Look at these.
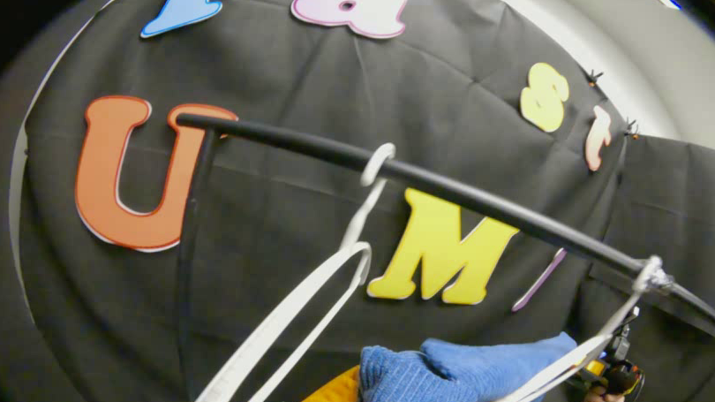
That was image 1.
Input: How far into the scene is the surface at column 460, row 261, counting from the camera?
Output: approximately 0.576 meters
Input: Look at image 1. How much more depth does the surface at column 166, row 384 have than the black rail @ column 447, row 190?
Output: approximately 0.254 meters
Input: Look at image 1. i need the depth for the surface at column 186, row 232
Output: approximately 0.238 meters
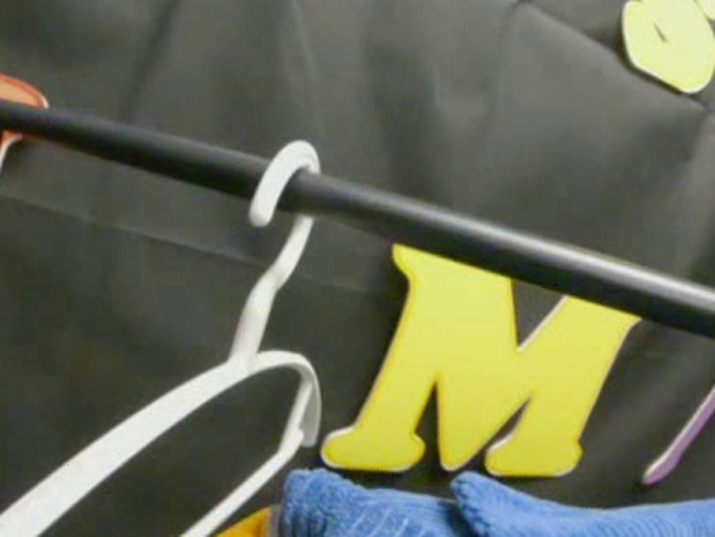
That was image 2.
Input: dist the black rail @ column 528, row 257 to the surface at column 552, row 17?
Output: approximately 0.500 meters
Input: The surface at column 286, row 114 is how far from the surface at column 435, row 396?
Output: approximately 0.330 meters
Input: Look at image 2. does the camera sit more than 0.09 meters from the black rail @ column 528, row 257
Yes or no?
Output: yes
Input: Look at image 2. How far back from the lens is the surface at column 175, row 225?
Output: approximately 0.459 meters
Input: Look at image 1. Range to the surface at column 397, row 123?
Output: approximately 0.487 meters
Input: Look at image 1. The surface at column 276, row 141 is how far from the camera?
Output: approximately 0.202 meters
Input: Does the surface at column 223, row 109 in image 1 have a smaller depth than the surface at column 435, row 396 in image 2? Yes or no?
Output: yes
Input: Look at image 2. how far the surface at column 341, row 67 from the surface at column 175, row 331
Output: approximately 0.291 meters
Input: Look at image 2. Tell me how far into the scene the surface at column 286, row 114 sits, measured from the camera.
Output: approximately 0.476 meters
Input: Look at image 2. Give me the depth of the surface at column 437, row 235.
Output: approximately 0.178 meters
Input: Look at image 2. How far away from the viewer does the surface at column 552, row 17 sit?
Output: approximately 0.548 meters
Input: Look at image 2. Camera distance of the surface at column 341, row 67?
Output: approximately 0.483 meters
